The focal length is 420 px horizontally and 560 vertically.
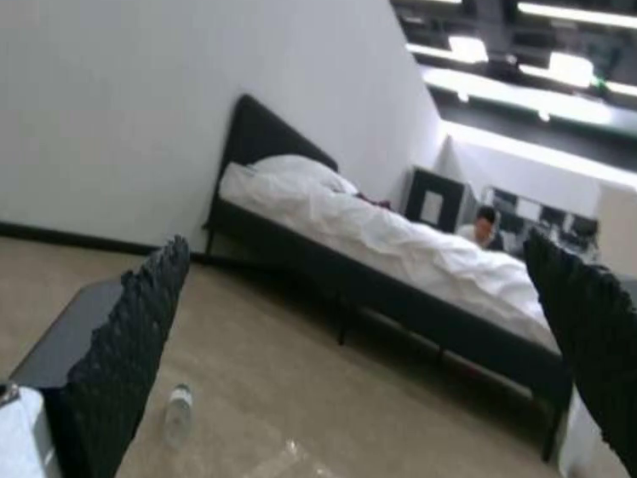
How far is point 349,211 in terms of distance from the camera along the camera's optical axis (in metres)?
2.118

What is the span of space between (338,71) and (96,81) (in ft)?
6.763

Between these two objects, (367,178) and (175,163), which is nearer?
(175,163)

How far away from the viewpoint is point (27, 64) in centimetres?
157.1

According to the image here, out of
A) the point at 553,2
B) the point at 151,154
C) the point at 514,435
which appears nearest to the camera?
the point at 514,435

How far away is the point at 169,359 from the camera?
1.191 m

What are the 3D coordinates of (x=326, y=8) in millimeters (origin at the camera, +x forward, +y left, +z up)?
(3124, -63, 1285)

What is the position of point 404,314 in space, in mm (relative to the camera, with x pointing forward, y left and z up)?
(1956, -411, -270)

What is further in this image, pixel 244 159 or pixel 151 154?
pixel 244 159

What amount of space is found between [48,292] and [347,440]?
0.979 m

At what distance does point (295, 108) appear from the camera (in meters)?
3.059

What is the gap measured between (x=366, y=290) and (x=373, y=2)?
2.438 metres

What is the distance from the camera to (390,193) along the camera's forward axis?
5083 millimetres

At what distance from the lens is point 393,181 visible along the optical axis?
5087mm

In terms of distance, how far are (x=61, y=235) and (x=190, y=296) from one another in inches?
22.42

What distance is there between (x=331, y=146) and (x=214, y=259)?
4.828 feet

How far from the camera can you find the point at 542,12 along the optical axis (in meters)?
5.877

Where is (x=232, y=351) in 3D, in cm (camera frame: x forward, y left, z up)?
(142.9, 29.6, -29.1)

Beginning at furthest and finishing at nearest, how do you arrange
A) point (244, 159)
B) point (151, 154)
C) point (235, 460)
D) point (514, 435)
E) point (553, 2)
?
point (553, 2) → point (244, 159) → point (151, 154) → point (514, 435) → point (235, 460)

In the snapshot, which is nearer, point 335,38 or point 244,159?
point 244,159

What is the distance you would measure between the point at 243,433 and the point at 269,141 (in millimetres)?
2011

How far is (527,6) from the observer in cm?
592.7

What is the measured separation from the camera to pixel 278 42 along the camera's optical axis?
108.07 inches
